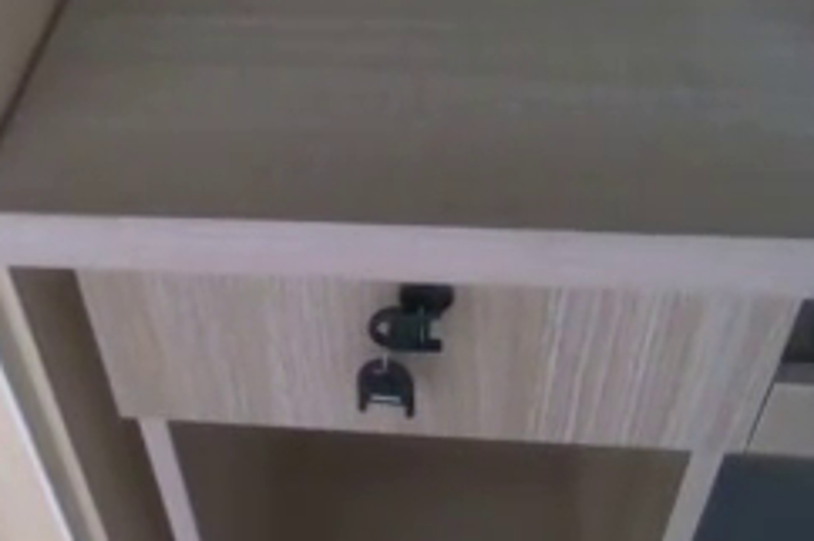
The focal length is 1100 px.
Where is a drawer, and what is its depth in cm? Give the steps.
Pixel: (573, 364)
Endpoints: (102, 345), (771, 374)
Apparent size = sqrt((771 - 102)**2 + (374 - 345)**2) = 670 px
Actual size ~ 27.0 cm
Depth = focal length * actual size / apparent size = 1100 * 27.0 / 670 = 44.3 cm
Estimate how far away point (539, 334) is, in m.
0.428
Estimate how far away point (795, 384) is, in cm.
44.5
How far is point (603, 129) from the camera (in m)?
0.404
